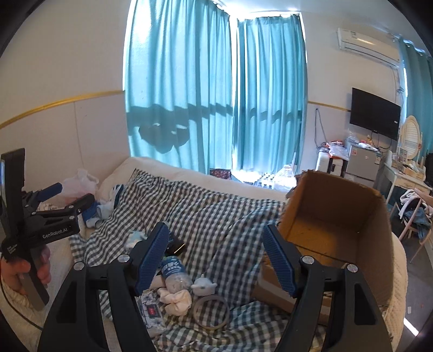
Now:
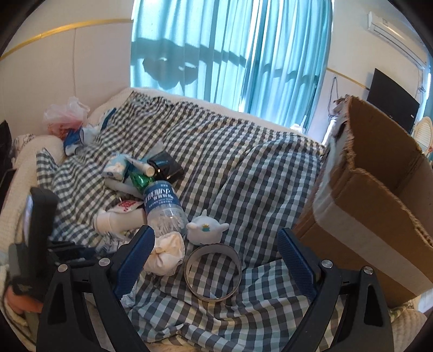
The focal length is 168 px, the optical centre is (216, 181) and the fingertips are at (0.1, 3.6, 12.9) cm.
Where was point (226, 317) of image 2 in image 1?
[220, 337]
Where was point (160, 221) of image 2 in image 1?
[174, 283]
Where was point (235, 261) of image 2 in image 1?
[225, 304]
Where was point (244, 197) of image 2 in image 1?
[228, 262]
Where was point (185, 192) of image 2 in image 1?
[189, 261]
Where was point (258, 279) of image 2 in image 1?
[240, 314]
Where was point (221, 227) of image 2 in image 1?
[212, 285]
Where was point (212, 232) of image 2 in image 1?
[207, 289]
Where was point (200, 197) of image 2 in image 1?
[199, 264]
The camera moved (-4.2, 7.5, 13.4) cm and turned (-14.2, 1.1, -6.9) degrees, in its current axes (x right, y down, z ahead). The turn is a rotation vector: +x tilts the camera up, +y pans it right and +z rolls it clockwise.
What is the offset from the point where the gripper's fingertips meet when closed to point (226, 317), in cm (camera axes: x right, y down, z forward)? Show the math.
Match in image 1: (220, 337)
Lens distortion: too large to triangulate
Estimated depth: about 15.3 cm
Right of the camera: about 1.3 cm
Down from the camera: about 16.3 cm
Offset = (right, down, depth) - fingertips = (1.3, 16.3, 15.3) - (0.1, 3.6, 12.9) = (1.2, 12.7, 2.4) cm
Would closing now pinch that exact spot? no
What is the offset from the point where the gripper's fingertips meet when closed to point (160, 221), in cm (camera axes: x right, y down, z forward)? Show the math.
Match in image 1: (174, 283)
Lens distortion: too large to triangulate
Estimated depth: about 22.8 cm
Right of the camera: about -8.1 cm
Down from the camera: about 5.7 cm
Offset = (right, down, depth) - fingertips = (-8.1, 5.7, 22.8) - (0.1, 3.6, 12.9) = (-8.2, 2.1, 9.9) cm
Would closing now pinch that exact spot? no
